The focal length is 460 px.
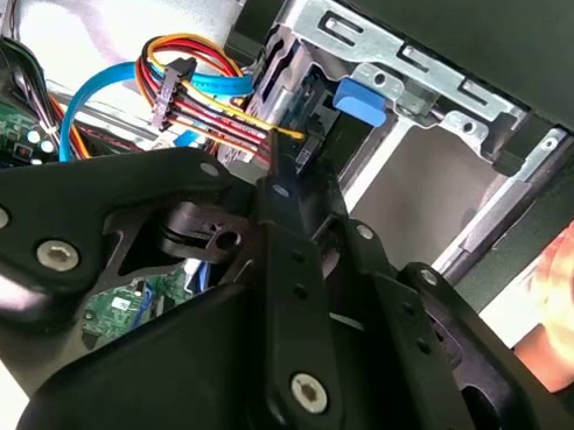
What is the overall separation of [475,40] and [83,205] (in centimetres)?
10.7

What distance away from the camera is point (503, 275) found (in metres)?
0.172

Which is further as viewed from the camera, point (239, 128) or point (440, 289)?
point (239, 128)

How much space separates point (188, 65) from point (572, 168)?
0.127 m

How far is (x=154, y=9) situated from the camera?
0.873ft

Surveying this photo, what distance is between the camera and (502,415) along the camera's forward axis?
3.76 inches

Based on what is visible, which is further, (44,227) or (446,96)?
(446,96)

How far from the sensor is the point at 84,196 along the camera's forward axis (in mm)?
81

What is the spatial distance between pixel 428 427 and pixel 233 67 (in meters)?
0.156

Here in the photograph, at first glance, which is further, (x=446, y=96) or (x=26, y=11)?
(x=26, y=11)

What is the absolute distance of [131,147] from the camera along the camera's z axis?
30.6 centimetres

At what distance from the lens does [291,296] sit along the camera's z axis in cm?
8.2

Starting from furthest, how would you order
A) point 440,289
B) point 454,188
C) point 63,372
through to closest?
point 454,188 > point 440,289 > point 63,372

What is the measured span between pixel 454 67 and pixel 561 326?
349 millimetres

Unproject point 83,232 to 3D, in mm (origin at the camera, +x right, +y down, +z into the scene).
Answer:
(-33, 3, 74)

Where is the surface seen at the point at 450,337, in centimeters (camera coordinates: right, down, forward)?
(3.8, 2.9, 11.1)

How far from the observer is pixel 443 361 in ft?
0.284

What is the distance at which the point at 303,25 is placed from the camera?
121 mm

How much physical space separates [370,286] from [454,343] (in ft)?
0.088

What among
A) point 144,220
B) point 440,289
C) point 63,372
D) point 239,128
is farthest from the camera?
point 239,128

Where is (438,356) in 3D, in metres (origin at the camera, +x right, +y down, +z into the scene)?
(0.028, 0.026, 0.088)

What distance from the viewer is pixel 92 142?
0.251m

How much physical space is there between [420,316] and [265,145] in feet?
0.251
